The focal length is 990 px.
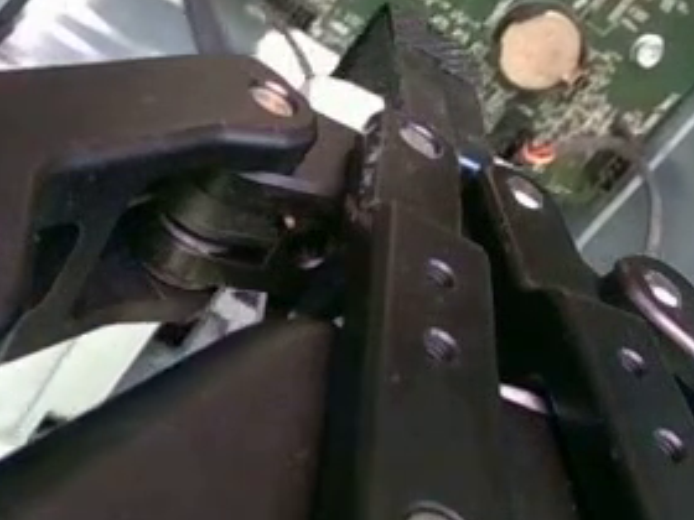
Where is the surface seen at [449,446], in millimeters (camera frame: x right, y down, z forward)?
(8, 14, 77)

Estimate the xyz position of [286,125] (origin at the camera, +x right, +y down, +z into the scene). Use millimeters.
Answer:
(-7, -16, 114)

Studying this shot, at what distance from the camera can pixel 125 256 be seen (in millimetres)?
114

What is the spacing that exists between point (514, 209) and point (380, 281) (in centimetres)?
4.3

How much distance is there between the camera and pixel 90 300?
107 mm

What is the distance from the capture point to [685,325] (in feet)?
0.39

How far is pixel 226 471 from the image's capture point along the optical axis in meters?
0.07

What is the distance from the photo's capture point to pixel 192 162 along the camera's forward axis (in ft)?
0.34

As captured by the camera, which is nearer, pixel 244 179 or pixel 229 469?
pixel 229 469

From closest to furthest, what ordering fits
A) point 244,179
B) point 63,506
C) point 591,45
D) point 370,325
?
point 63,506 < point 370,325 < point 244,179 < point 591,45

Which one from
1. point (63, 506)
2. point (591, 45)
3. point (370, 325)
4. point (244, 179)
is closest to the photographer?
point (63, 506)

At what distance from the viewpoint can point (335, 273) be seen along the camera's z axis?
0.11m

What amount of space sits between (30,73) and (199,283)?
32mm

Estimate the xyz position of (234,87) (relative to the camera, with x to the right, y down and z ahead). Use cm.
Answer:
(-1.3, -2.0, 11.4)

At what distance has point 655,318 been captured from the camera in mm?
120

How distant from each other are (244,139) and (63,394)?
97 millimetres

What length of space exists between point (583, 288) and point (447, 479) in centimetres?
5.3

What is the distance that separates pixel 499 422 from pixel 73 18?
19.8cm

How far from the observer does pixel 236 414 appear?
3.12 inches

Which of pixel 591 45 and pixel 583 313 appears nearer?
pixel 583 313

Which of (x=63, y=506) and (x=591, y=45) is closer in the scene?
(x=63, y=506)

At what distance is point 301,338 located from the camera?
0.298 feet

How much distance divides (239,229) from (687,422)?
52 millimetres
